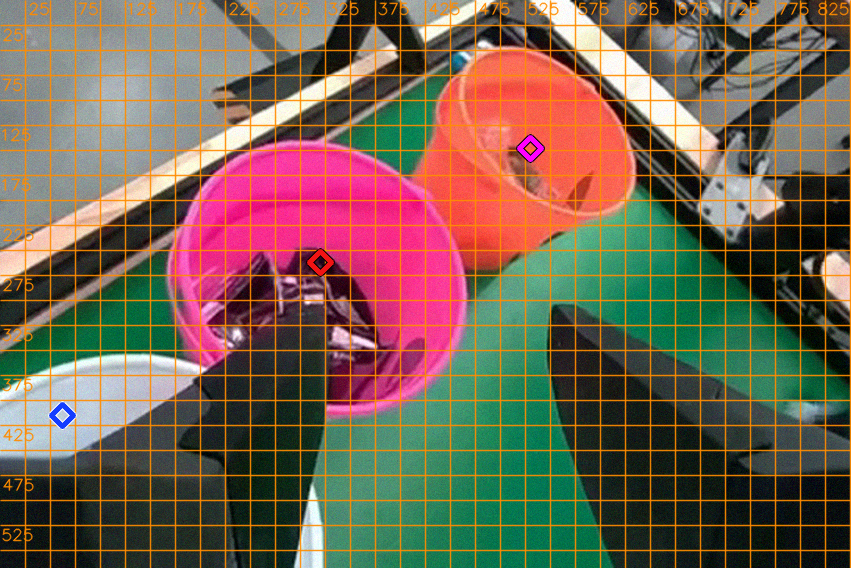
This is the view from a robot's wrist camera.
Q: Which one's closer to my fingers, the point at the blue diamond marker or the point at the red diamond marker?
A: the point at the blue diamond marker
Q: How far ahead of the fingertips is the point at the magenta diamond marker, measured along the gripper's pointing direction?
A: 40.9 cm
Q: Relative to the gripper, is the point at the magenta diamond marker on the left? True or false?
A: false
